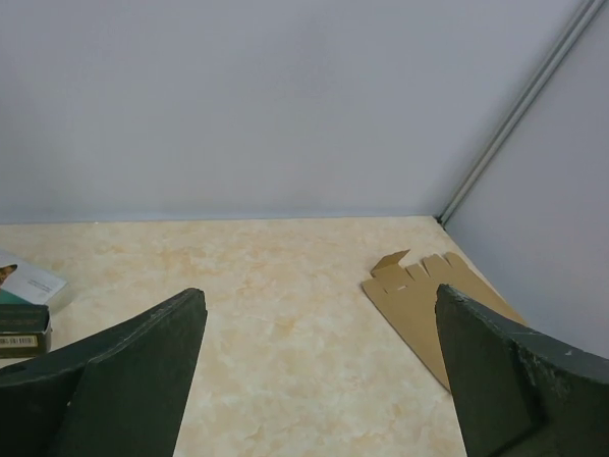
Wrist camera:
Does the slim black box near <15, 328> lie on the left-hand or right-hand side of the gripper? Relative to my fingers, the slim black box near <15, 328> is on my left.
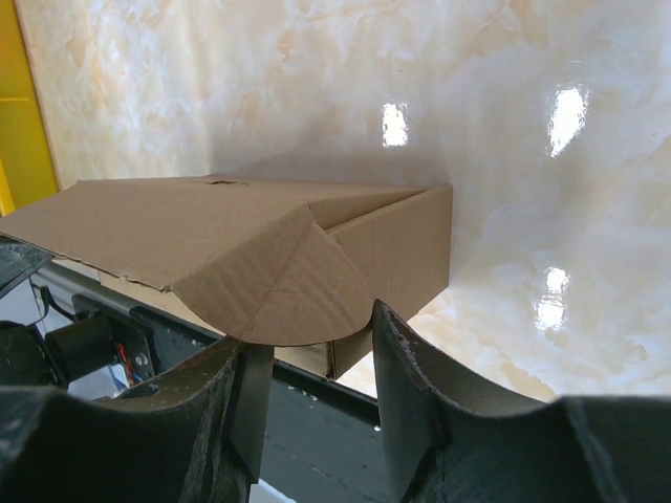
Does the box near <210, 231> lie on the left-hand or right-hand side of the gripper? Relative to my fingers, the box near <210, 231> is on my left.
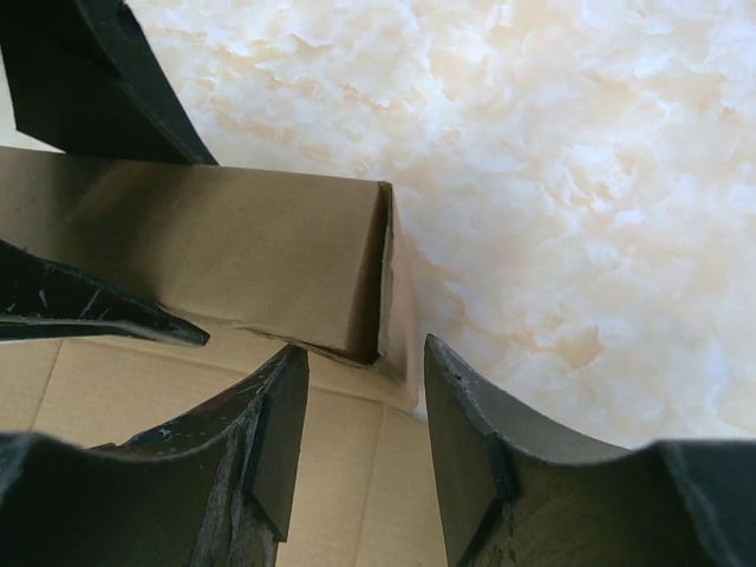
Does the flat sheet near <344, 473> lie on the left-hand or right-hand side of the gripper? Relative to my fingers, the flat sheet near <344, 473> is on my left.
